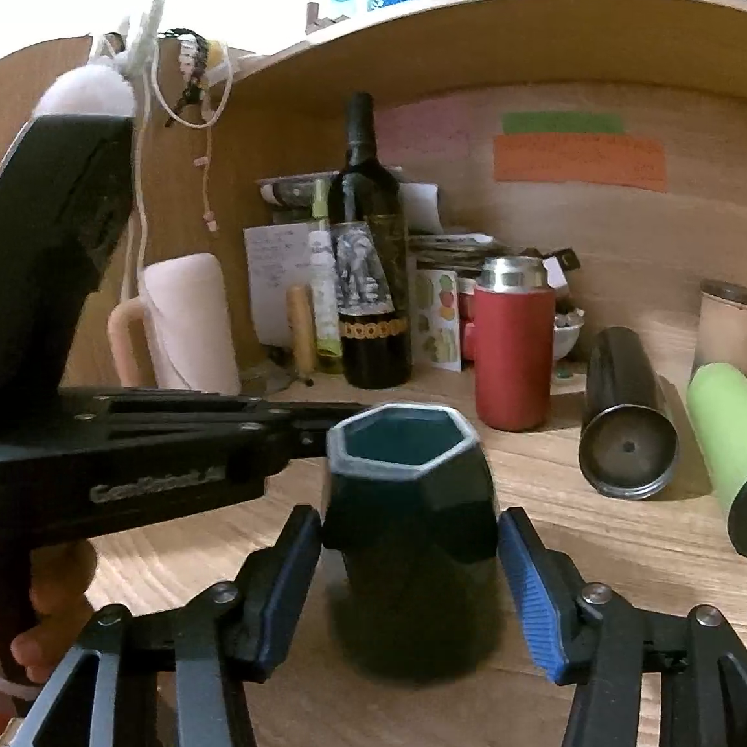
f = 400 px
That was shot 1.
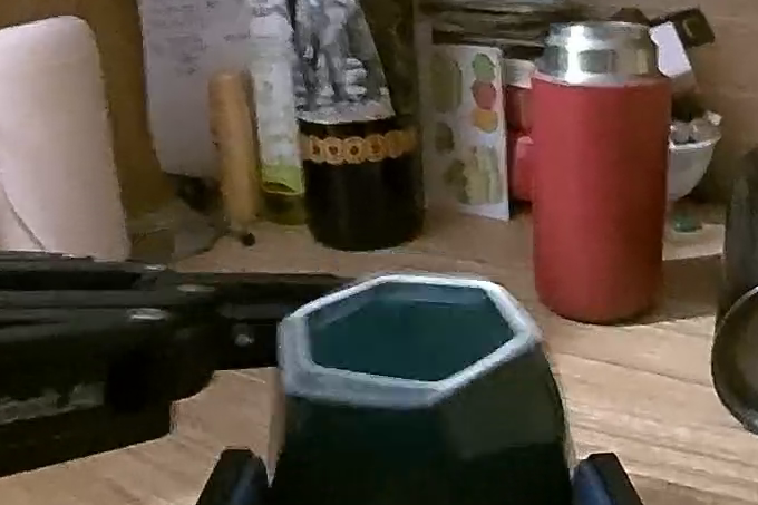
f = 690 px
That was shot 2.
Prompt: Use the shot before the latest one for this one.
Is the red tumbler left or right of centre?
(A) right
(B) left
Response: (A)

